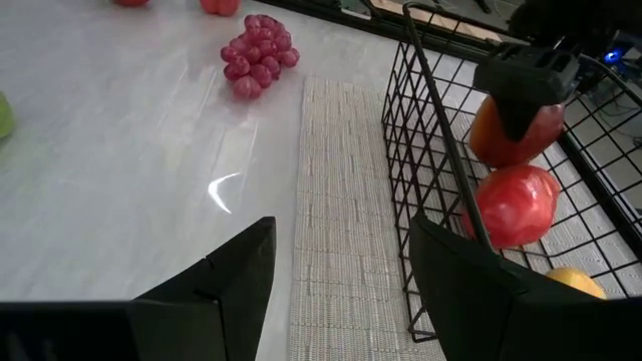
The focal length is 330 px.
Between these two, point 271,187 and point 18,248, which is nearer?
point 18,248

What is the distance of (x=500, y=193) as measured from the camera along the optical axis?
26.8 centimetres

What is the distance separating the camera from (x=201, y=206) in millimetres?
249

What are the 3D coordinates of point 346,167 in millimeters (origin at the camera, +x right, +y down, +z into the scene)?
(26, -12, 316)

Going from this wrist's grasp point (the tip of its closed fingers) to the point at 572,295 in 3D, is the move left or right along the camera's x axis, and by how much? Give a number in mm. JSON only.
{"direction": "right", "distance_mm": 36}

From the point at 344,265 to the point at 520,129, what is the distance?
0.622 ft

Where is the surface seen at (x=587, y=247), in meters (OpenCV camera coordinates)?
(0.275, 0.068, 0.329)

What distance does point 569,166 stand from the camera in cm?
42.1

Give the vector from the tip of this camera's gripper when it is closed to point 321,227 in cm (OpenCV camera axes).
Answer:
(-0.9, 1.9, 15.5)

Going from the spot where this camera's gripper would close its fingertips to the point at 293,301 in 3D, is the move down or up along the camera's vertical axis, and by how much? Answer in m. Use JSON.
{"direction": "down", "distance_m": 0.063}

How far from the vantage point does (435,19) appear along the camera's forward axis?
2.122ft

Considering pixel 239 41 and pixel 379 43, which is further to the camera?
pixel 379 43

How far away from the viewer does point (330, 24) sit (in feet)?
1.706

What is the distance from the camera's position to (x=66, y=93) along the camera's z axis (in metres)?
0.288

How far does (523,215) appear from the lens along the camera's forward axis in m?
0.258

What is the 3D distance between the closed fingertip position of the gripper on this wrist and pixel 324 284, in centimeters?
13.6

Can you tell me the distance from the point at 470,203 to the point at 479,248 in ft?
0.234

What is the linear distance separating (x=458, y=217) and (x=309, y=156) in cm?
15.1

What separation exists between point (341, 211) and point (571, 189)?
307mm

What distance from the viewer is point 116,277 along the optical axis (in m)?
0.202

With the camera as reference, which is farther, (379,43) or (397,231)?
(379,43)

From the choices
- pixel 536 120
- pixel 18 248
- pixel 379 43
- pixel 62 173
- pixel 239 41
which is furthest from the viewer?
pixel 379 43

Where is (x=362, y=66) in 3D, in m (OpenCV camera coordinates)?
(0.061, -0.160, 0.454)

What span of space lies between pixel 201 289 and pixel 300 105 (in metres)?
0.317

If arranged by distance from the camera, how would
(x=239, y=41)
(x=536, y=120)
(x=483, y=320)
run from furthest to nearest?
(x=239, y=41) > (x=536, y=120) > (x=483, y=320)

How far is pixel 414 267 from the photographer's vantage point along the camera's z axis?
0.100 meters

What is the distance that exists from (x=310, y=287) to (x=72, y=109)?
0.828ft
